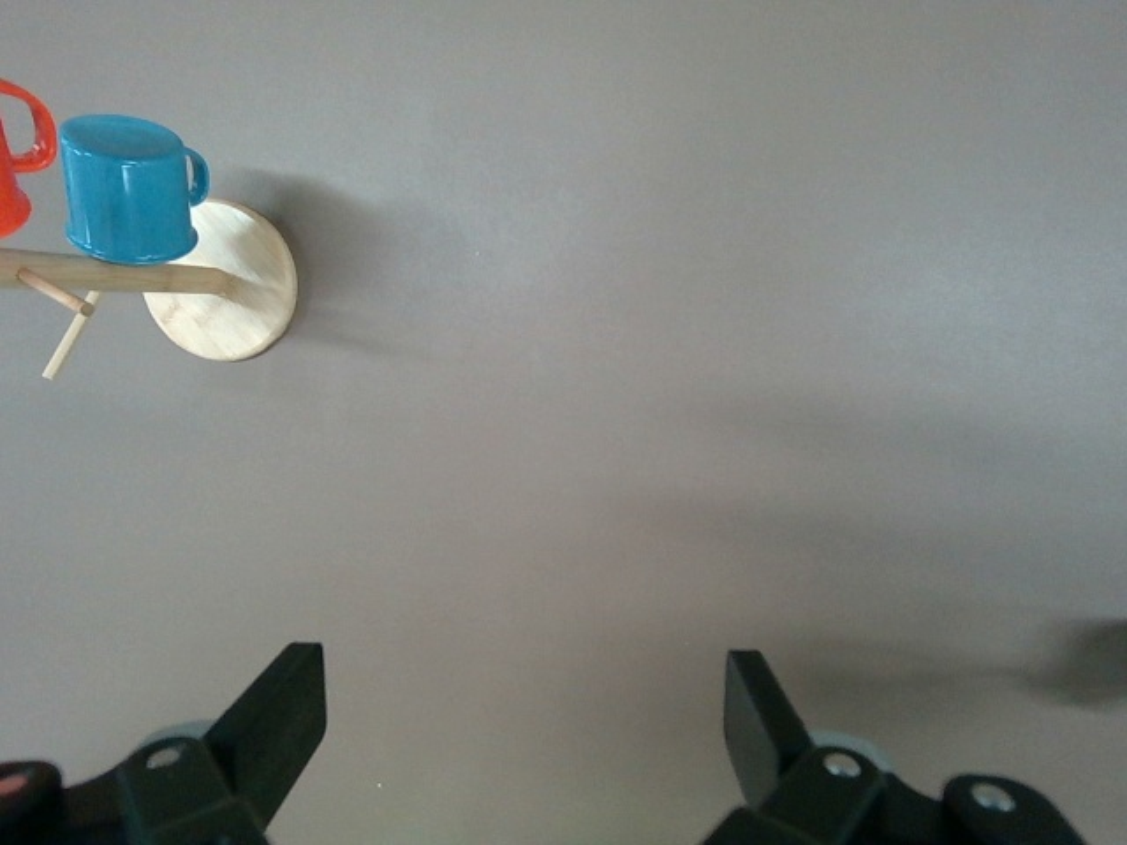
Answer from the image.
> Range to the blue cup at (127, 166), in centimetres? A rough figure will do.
40 centimetres
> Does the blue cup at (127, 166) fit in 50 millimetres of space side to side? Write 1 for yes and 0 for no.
0
